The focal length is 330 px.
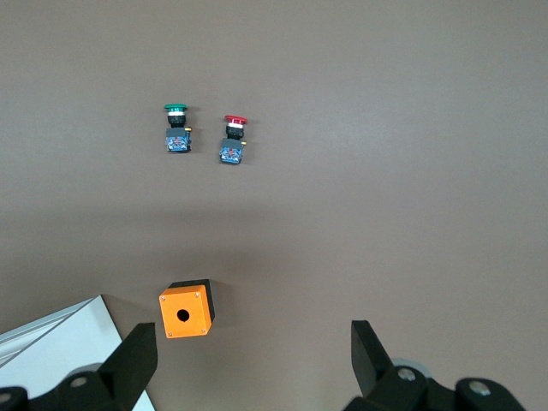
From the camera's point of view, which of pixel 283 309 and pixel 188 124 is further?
pixel 283 309

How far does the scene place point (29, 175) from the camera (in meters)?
0.604

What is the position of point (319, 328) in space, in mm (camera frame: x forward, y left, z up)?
(620, -82, -228)

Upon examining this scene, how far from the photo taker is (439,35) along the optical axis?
0.540 metres

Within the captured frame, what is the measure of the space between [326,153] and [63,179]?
1.572 ft

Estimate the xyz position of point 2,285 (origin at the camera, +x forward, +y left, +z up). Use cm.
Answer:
(63.6, 53.0, -15.2)

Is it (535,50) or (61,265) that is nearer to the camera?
(535,50)

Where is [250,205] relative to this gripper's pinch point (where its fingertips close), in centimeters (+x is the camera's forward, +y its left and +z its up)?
(43.0, 3.5, 6.1)

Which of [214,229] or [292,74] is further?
[214,229]

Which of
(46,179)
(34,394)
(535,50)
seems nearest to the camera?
(34,394)

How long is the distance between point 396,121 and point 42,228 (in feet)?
2.208

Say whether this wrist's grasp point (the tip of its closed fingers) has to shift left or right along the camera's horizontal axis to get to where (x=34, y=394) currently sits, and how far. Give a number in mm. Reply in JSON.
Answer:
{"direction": "left", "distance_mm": 295}

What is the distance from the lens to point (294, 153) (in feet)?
1.897

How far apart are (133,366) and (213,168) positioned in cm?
48.4

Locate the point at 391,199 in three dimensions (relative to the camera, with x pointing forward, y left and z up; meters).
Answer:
(0.582, -0.203, 0.012)

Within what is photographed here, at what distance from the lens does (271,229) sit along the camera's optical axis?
0.598 metres

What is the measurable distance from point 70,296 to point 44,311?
2.51 inches

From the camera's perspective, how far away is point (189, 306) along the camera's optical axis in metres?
0.559

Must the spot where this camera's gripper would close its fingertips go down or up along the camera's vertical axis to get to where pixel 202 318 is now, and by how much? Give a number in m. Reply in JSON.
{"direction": "down", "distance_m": 0.131}

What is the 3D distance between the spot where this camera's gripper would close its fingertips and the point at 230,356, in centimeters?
53.1

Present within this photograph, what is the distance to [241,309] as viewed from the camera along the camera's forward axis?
622 mm

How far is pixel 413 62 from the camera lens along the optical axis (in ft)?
1.797

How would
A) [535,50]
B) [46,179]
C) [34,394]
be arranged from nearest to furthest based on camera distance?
1. [34,394]
2. [535,50]
3. [46,179]

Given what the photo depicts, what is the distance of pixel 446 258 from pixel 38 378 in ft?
2.137

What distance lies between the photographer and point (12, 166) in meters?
0.603

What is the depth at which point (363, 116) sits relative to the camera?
22.20 inches

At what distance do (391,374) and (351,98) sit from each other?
1.712 ft
